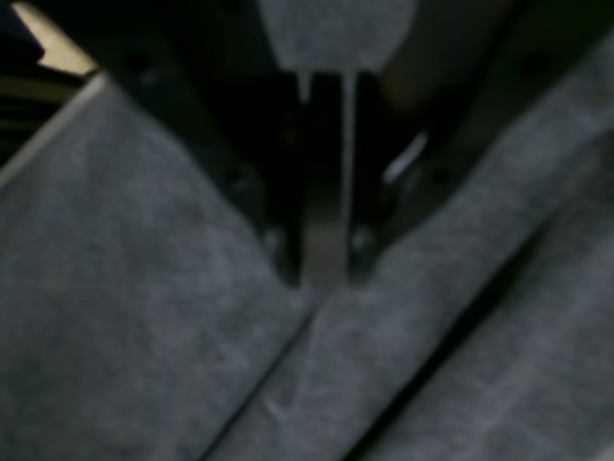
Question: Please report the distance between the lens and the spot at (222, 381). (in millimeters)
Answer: Approximately 172 mm.

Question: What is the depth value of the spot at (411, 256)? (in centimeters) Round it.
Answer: Roughly 14 cm.

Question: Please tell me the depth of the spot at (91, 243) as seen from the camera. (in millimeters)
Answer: Somewhere near 171 mm.

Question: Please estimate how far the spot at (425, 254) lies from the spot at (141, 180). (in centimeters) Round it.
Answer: 9 cm

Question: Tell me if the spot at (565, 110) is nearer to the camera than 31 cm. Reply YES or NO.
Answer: YES.

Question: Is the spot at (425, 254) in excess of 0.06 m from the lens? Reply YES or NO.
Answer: YES.

